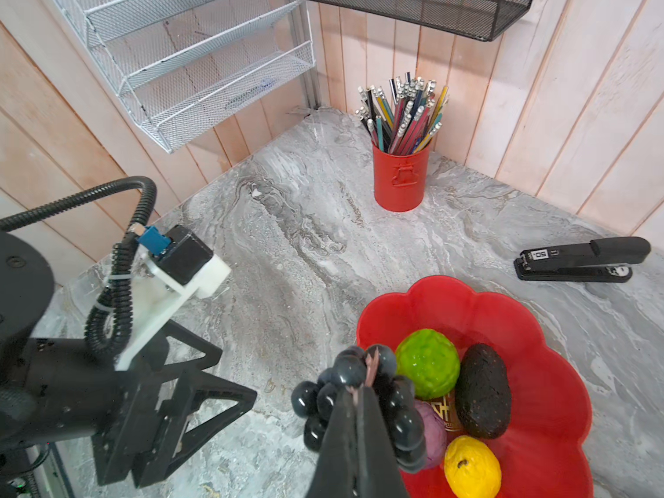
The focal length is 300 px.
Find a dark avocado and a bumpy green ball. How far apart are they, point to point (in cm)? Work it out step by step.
Dark avocado: at (483, 389), depth ≈ 30.3 cm
Bumpy green ball: at (425, 362), depth ≈ 31.3 cm
Difference in the image plane ≈ 6.2 cm
Depth difference = 31.3 − 30.3 = 1.0 cm
Straight-line distance = √(difference in the image plane² + depth difference²) = √(6.2² + 1.0²) = 6.3 cm
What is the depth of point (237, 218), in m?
0.546
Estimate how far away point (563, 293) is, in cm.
41.2
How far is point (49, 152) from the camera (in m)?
0.450
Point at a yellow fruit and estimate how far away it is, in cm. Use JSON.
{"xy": [471, 470], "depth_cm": 27.1}
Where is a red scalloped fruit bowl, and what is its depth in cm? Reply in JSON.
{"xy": [543, 366], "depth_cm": 32.9}
